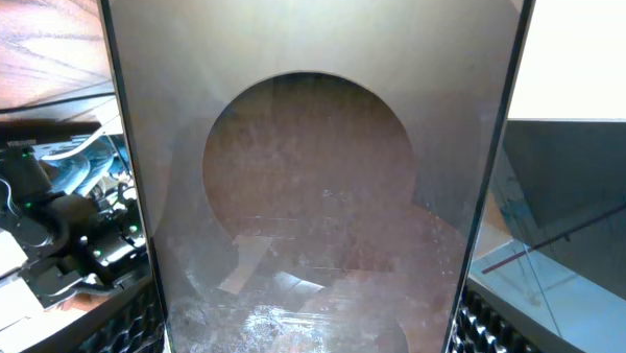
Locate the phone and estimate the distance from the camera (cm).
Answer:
[316,193], 7.8 cm

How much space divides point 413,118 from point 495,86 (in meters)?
0.02

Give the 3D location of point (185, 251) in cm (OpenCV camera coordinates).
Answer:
(-3.2, 1.9, 8.4)

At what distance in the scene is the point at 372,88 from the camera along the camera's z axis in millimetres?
68

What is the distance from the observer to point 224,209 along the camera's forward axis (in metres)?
0.08

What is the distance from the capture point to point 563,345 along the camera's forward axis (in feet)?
0.20

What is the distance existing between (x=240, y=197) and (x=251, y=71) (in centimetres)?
2.9

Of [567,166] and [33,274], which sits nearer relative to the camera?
[33,274]

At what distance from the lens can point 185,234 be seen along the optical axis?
0.08 m

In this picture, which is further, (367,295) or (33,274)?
(33,274)

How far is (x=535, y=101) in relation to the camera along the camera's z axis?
0.64m

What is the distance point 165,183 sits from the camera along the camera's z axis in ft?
0.25

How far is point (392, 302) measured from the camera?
0.292ft

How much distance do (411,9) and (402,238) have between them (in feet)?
0.16

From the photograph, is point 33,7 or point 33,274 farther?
point 33,274

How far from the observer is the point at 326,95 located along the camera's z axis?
69mm

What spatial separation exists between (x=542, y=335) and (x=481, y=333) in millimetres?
19

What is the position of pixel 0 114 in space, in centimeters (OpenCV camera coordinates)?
(-34.8, -6.9, 36.7)
